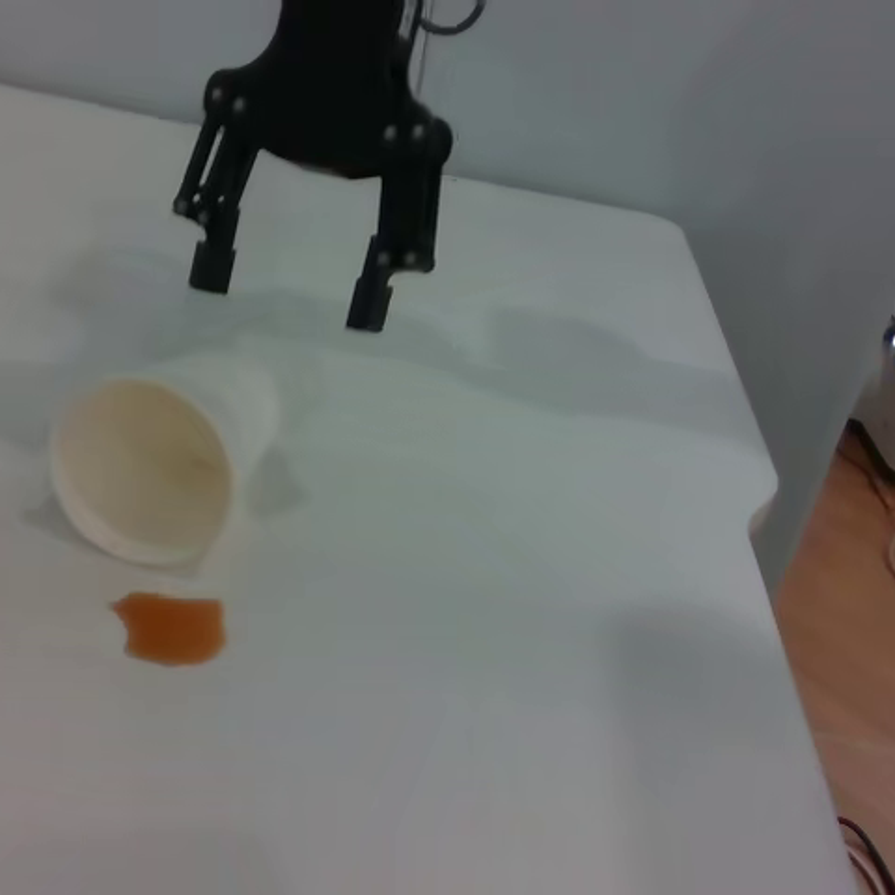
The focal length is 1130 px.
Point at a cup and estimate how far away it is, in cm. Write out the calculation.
Position in the image: (157, 452)
Edges: (79, 399), (240, 489)
Apparent size = √((240 - 79)² + (489 - 399)²) = 184 px
Physical size ≈ 6.6 cm
Distance from the camera = focal length · physical size / apparent size = 1130 · 6.6 / 184 = 40.5 cm
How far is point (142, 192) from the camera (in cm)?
74.6
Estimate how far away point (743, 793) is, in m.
0.365
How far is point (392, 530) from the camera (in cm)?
46.0
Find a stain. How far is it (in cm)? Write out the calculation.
Position in the image: (170, 633)
Edges: (127, 629), (224, 629)
Apparent size = 224 - 127 = 97 px
Physical size ≈ 3.3 cm
Distance from the camera = focal length · physical size / apparent size = 1130 · 3.3 / 97 = 38.4 cm
